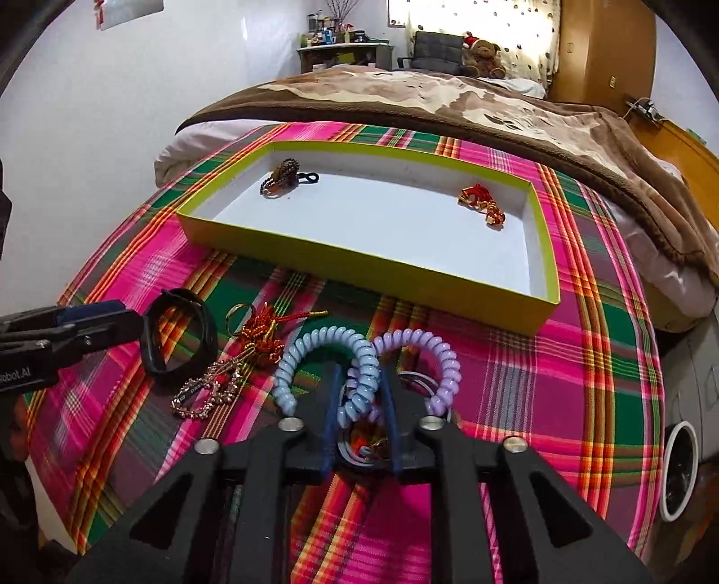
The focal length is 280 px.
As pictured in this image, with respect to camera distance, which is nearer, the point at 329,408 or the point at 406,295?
the point at 329,408

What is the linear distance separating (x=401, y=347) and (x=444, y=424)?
71 mm

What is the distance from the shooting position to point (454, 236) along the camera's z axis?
0.644 ft

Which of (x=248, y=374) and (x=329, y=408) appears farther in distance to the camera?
(x=248, y=374)

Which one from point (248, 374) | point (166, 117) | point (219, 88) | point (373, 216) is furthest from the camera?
point (219, 88)

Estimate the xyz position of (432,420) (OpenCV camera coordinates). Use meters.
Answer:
(0.023, 0.036, 0.077)

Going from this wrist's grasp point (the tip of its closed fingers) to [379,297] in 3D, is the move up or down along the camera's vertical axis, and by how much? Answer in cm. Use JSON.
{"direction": "up", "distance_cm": 3.9}

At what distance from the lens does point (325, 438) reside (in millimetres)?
72

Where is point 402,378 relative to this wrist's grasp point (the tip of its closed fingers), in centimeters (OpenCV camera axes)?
(2.1, 0.0, 0.0)

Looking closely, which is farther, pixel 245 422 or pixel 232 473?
pixel 245 422

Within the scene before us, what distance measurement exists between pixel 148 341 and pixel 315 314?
109 mm

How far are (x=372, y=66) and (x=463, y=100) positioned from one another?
1440mm

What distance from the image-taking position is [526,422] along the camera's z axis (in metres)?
0.115

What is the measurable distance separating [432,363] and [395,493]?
0.069m

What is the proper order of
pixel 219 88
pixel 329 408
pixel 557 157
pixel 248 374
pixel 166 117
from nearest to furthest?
pixel 329 408, pixel 248 374, pixel 557 157, pixel 166 117, pixel 219 88

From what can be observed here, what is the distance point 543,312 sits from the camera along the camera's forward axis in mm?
125

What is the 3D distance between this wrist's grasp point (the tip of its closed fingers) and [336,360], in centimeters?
1.9

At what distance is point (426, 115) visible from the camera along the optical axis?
433mm

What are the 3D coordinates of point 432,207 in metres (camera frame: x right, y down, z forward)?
(0.063, -0.080, 0.219)

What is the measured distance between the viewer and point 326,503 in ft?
0.322

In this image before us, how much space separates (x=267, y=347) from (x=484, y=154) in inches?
13.59

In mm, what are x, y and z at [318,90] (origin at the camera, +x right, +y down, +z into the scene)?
(-124, -675, 691)

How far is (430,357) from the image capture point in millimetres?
140

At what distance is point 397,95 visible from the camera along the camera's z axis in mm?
711

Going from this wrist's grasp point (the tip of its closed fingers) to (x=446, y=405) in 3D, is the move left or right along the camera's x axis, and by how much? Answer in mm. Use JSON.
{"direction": "right", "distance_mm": 37}

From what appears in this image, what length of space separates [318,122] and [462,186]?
28.3 centimetres

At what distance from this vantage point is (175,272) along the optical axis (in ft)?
0.613
